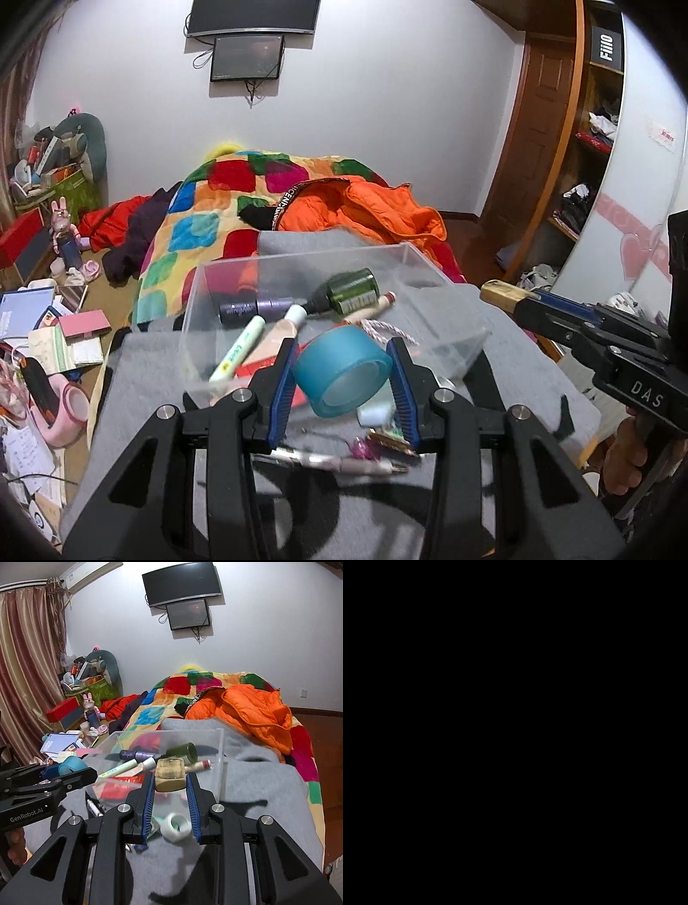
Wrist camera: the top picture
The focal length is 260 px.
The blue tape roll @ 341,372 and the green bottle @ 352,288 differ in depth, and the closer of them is the blue tape roll.
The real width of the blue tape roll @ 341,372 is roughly 1.4 inches.
